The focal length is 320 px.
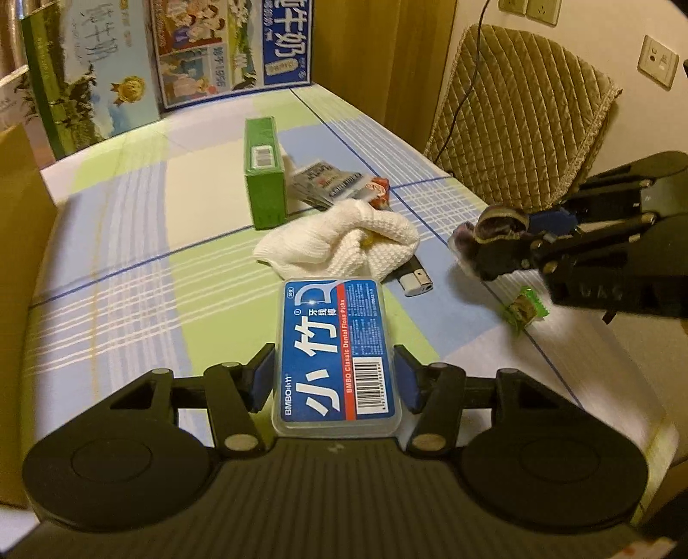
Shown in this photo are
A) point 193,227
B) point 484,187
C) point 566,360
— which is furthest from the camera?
point 484,187

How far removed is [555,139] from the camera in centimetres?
51.5

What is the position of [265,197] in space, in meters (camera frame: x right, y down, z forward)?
(-0.056, -0.060, 0.246)

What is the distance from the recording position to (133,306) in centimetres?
20.9

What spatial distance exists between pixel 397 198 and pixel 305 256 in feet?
0.491

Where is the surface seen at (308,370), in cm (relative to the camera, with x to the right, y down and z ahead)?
(-1.2, 4.2, 13.3)

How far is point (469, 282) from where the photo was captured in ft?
0.795

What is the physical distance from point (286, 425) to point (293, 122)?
0.411 m

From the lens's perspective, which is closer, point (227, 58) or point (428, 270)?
point (428, 270)

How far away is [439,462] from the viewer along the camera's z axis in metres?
0.054

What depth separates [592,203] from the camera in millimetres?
145

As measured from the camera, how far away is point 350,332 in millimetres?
146

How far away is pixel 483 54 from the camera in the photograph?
1.908ft

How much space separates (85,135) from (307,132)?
0.372 meters

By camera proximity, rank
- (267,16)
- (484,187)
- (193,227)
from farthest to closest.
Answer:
(484,187) → (267,16) → (193,227)

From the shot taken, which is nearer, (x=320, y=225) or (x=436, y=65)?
(x=320, y=225)

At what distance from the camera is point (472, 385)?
9.0 cm

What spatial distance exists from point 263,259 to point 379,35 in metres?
0.689

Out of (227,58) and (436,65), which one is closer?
(227,58)

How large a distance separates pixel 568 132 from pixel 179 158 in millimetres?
698

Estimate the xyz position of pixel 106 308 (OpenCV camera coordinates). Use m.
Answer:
(-0.181, 0.028, 0.205)

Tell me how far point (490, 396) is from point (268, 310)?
16.3 centimetres

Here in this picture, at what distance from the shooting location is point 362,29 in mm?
579
